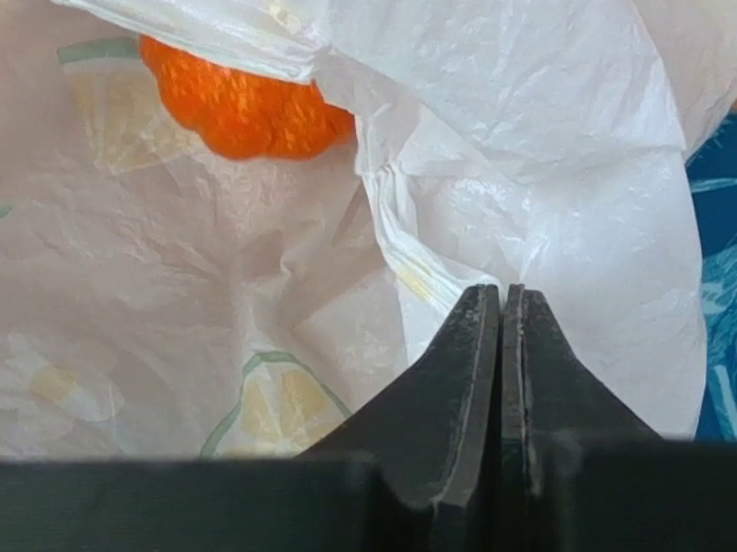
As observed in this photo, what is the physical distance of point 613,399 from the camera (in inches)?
3.65

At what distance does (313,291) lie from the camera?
324 mm

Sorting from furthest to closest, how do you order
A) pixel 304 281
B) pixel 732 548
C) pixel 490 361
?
pixel 304 281
pixel 490 361
pixel 732 548

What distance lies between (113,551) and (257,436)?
291 millimetres

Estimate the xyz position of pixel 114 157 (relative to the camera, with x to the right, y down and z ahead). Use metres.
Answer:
(-0.094, -0.045, 0.333)

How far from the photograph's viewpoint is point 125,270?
0.327 metres

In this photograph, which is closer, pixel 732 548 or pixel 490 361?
pixel 732 548

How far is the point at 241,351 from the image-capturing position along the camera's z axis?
32.5 cm

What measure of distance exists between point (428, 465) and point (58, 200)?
28.6 cm

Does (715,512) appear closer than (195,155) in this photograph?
Yes

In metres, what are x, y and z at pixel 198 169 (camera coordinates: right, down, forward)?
(-0.063, -0.041, 0.330)

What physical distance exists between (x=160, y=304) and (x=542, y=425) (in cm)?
25.9

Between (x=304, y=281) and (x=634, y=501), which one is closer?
(x=634, y=501)

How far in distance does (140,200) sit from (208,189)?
2.5 cm

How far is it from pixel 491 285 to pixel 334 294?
0.605 feet

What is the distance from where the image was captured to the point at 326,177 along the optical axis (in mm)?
322

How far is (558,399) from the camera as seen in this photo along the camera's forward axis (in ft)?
0.303

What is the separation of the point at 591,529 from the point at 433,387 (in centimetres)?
6.7

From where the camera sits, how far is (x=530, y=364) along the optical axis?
105 millimetres

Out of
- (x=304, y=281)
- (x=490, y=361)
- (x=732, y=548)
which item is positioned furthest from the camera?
(x=304, y=281)

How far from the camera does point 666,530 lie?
0.031 meters

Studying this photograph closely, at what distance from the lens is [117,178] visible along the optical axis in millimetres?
332

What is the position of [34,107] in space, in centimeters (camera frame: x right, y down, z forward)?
(-12.3, -6.4, 33.3)
